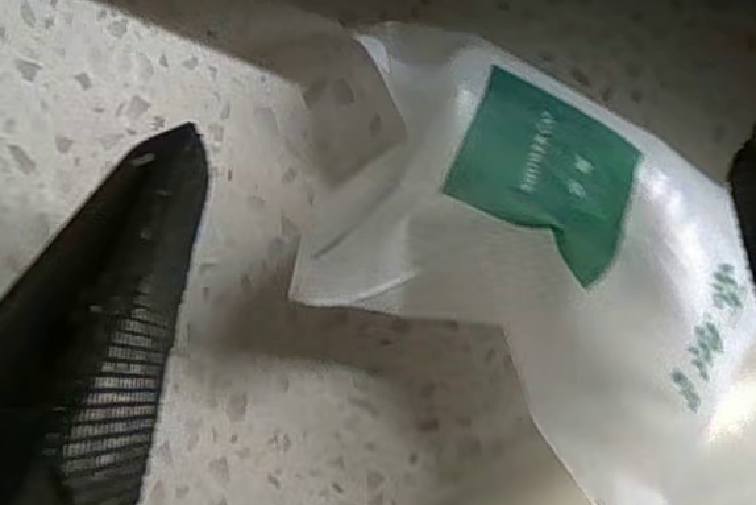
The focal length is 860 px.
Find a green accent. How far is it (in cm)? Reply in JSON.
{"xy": [543, 164], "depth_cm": 12.2}
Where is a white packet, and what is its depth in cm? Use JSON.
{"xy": [532, 223], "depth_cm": 12.0}
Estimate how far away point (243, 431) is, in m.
0.157
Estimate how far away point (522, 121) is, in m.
0.123
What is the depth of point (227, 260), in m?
0.154
